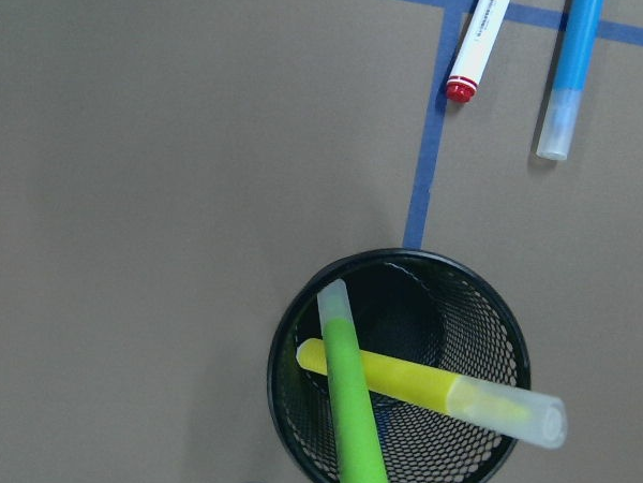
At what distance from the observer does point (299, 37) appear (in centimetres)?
26.6

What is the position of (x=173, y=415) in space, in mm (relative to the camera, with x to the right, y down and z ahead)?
(-78, 92, 262)

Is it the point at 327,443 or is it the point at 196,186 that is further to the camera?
the point at 196,186

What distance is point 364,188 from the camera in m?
0.266

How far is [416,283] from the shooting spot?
0.261 metres

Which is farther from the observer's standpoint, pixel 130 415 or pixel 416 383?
pixel 130 415

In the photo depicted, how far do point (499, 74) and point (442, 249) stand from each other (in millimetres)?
101

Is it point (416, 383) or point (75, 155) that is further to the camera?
point (75, 155)

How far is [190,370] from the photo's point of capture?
0.860 ft

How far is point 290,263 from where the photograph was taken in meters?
0.264

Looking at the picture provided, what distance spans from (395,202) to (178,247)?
4.67 inches

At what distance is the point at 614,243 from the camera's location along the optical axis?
0.884ft

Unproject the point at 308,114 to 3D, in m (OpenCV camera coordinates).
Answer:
(-0.007, -0.068, 0.265)

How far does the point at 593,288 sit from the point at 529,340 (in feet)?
0.147

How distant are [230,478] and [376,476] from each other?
15.1cm

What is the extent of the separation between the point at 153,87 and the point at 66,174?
2.57 inches

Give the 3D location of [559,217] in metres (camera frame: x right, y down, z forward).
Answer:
(0.129, -0.013, 0.269)

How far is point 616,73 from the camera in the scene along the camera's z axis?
27.1cm

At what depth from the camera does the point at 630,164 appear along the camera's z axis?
27.0 centimetres

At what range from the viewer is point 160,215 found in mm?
263

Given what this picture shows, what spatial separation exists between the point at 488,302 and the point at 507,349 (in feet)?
0.066
